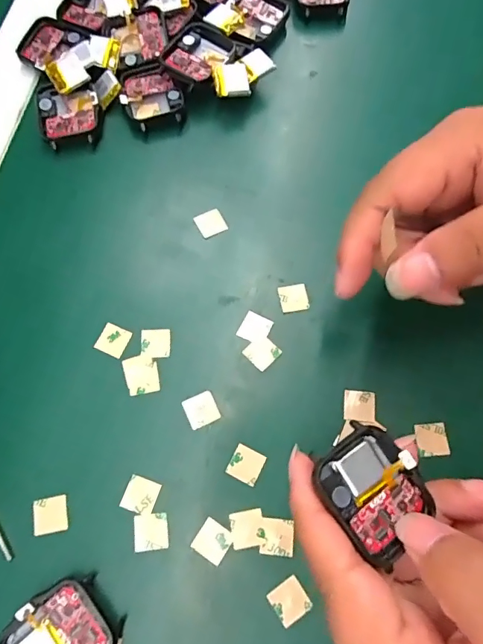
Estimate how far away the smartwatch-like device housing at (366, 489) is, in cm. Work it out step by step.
Edges: (313, 466), (403, 548)
Real size ~ 4.6 cm
Size in the image = sqrt((403 - 313)**2 + (548 - 466)**2) = 122 px
Focal length ~ 460 px
Depth = focal length * real size / size in the image = 460 * 4.6 / 122 = 17.3 cm
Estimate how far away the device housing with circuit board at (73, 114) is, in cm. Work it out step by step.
Edges: (38, 118), (103, 118)
Real size ~ 4.0 cm
Size in the image = 103 - 38 = 65 px
Depth = focal length * real size / size in the image = 460 * 4.0 / 65 = 28.3 cm
